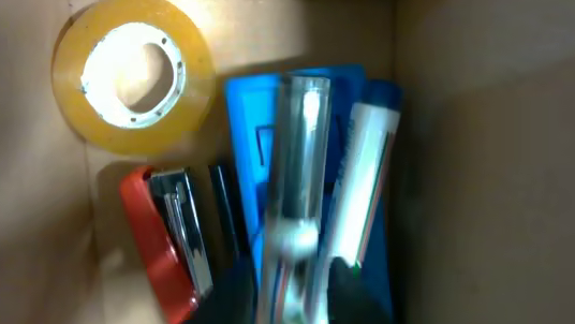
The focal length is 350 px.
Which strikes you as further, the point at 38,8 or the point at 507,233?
the point at 38,8

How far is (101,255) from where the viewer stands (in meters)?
0.15

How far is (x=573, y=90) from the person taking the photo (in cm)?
6.6

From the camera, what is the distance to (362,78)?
128 millimetres

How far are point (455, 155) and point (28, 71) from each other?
135mm

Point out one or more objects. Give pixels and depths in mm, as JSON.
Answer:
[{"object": "yellow tape roll", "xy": [134, 72], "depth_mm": 130}, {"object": "box", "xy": [477, 174], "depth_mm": 97}, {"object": "white marker", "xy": [364, 183], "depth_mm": 111}, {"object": "red stapler", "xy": [156, 249], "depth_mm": 131}]

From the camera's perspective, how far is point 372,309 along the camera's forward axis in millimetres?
65

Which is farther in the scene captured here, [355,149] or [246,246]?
[246,246]

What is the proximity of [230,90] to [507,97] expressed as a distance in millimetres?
85

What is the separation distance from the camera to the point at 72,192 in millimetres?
131

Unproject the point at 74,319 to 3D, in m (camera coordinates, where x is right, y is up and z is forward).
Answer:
(-0.080, -0.059, 0.131)

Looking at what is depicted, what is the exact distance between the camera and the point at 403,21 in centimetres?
13.4

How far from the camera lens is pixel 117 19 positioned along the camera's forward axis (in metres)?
0.12

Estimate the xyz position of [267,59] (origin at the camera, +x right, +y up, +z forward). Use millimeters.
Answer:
(-8, 41, 140)

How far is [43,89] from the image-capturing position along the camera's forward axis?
0.11 m

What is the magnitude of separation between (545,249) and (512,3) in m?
0.06

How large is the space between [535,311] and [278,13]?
0.12 m

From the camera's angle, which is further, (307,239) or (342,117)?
(342,117)
